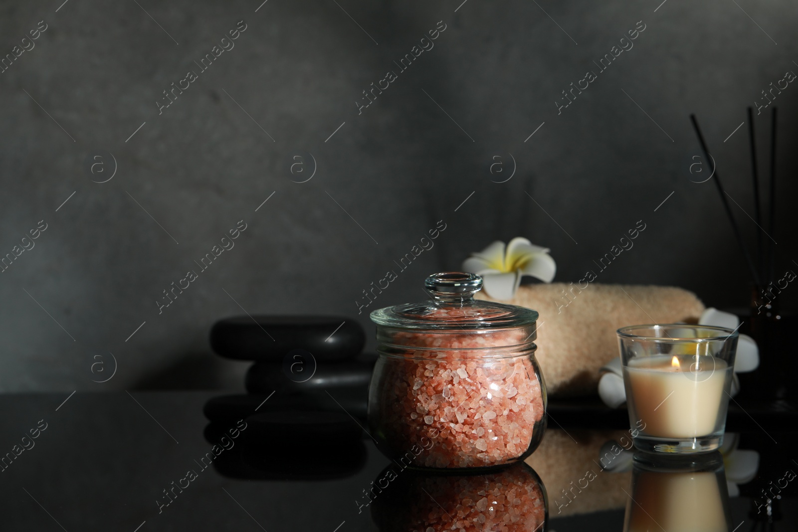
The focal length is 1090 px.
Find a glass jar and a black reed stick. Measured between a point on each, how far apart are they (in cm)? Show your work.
Glass jar: pixel (456, 379), depth ≈ 61.3 cm
Black reed stick: pixel (772, 201), depth ≈ 81.8 cm
Gap in the image plane ≈ 27.3 cm
Depth gap = 81.8 − 61.3 = 20.5 cm
Total distance = √(gap in the image plane² + depth gap²) = √(27.3² + 20.5²) = 34.1 cm
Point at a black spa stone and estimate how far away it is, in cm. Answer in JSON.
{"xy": [287, 336], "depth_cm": 85.5}
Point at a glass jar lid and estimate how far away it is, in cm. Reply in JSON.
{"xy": [454, 307], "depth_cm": 63.9}
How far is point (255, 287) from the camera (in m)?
1.00
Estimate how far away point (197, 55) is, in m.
0.98
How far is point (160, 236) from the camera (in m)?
0.99
